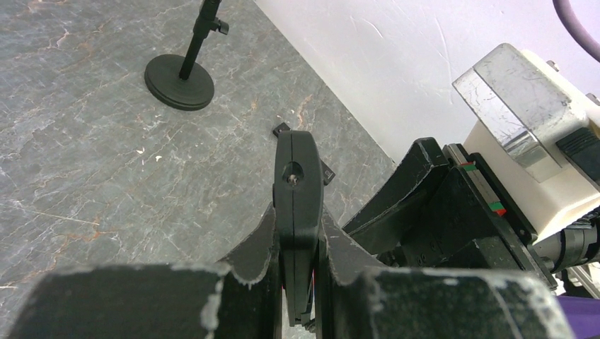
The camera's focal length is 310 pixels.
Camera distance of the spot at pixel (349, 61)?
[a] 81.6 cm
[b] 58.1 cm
a
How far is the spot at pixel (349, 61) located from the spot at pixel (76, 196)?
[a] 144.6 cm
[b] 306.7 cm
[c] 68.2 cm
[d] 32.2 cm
c
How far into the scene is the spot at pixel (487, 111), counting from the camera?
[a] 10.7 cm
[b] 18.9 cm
a
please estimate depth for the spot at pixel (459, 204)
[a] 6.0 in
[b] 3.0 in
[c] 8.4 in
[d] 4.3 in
a
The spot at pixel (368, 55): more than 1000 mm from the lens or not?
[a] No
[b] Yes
a
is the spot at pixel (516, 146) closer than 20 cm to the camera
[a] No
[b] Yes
b
